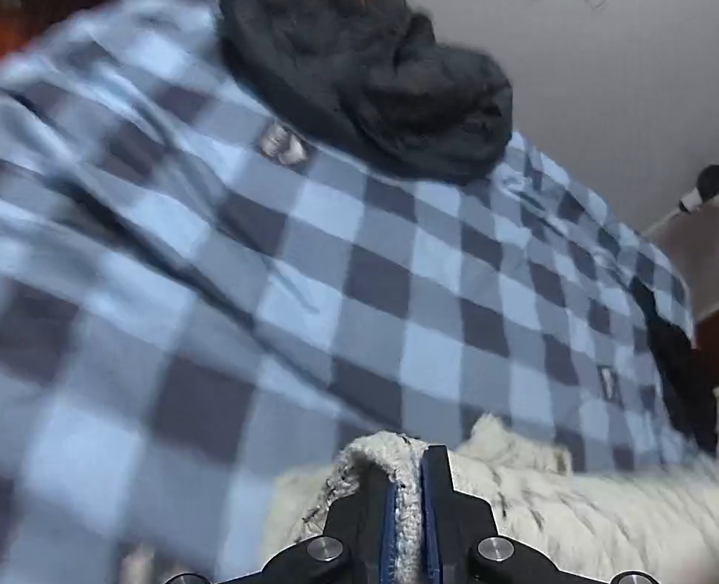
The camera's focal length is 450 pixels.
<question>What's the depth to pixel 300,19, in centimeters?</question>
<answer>About 58 centimeters from the camera.</answer>
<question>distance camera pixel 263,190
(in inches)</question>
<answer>I'd estimate 19 inches.</answer>
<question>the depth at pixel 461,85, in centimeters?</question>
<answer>Estimated at 66 centimeters.</answer>
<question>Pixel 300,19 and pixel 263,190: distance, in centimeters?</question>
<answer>That's roughly 31 centimeters.</answer>
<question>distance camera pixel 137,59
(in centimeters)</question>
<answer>49 centimeters.</answer>
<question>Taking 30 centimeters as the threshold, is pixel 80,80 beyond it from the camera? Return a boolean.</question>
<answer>true</answer>
